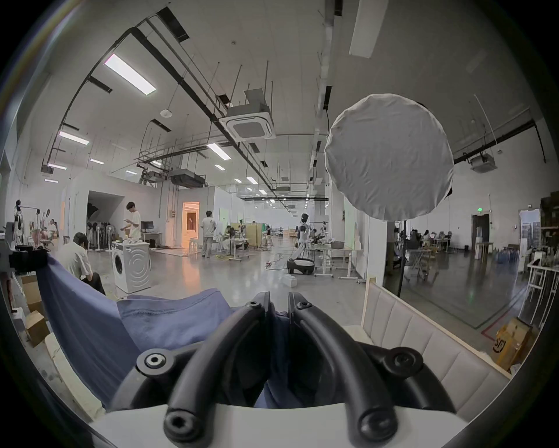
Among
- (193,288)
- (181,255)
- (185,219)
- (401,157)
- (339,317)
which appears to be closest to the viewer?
(401,157)

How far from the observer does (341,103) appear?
4.210 meters

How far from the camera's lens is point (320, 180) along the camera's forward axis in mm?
7450

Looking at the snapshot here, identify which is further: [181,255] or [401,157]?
[181,255]

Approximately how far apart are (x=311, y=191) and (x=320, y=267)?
14.770 feet

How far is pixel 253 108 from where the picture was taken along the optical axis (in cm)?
267.8

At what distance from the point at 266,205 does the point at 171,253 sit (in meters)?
4.886

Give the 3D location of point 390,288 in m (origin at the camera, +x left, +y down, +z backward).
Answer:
(-2.328, 1.342, -2.784)

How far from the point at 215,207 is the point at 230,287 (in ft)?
16.321

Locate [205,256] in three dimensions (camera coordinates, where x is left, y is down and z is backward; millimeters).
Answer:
(2893, 1281, -5989)

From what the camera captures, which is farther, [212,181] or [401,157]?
[212,181]

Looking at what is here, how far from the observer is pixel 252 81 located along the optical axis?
11.609 feet

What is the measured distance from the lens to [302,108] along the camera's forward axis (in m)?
4.737

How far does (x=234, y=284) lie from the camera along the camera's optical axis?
327.2 centimetres

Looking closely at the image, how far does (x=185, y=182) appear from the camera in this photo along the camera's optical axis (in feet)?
21.926

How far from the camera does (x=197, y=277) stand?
11.564ft

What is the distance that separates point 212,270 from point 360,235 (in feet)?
13.260

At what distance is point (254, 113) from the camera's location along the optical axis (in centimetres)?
264.7

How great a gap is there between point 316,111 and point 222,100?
3214mm

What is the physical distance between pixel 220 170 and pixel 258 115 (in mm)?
6013

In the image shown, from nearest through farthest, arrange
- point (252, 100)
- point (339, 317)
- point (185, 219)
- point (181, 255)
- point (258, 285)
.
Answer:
point (339, 317) < point (258, 285) < point (252, 100) < point (181, 255) < point (185, 219)

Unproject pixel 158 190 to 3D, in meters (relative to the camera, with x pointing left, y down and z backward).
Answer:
(6.146, -1.715, -6.829)

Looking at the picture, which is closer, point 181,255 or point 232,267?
point 232,267
